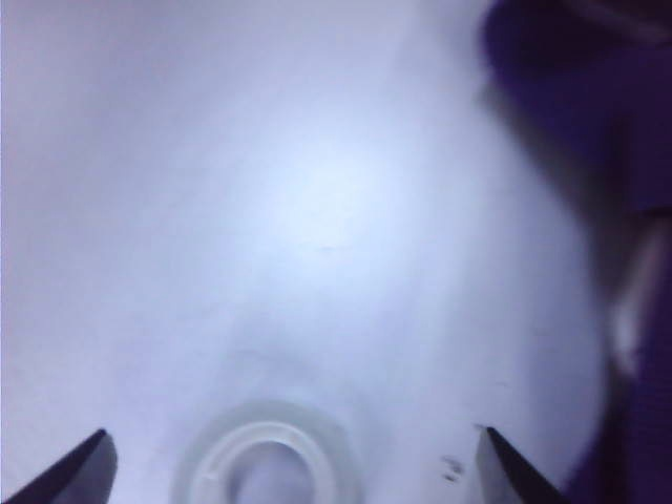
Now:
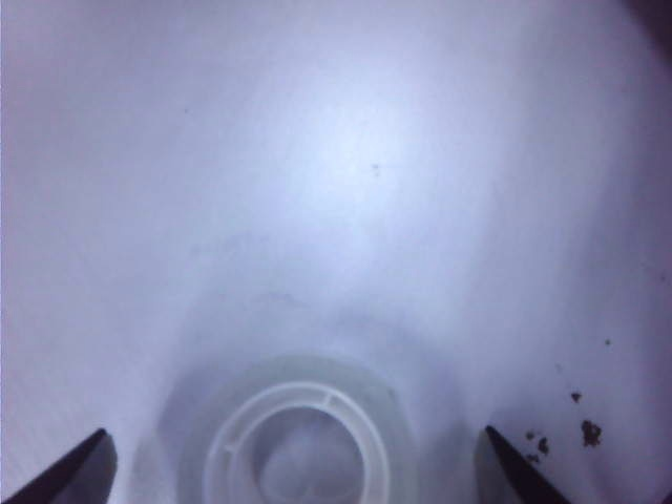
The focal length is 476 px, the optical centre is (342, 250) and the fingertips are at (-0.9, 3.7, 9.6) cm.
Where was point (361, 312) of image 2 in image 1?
[316, 367]
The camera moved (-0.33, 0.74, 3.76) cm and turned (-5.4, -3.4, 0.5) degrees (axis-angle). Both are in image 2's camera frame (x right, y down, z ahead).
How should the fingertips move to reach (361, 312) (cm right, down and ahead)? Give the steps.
In image 1: (316, 367)
Lens distortion: small
With the camera's turn undone = (316, 367) rotated by (5.4, 3.4, -0.5) degrees = (345, 320)
Disparity in x = 345 − 361 = -16 px
Pixels from centre = 345 − 342 = 3 px
Depth = (focal length × move right − pixels from centre × move ahead) ÷ disparity = (476 × (-0.33) − 3 × 3.76) ÷ (-16) = (-157.08 − 11.28) ÷ (-16) = -168.36 ÷ (-16) = 10.5 cm
Right of the camera = (x − centre x) × depth ÷ focal length = (361 − 342) × 10.5 ÷ 476 = 0.4 cm
Down from the camera = (y − centre y) × depth ÷ focal length = (312 − 250) × 10.5 ÷ 476 = 1.4 cm
Offset = (right, down, depth) − fingertips = (0.4, 1.4, 10.5) − (-0.9, 3.7, 9.6) = (1.3, -2.3, 0.9) cm
Is that point where the fingertips would close? no
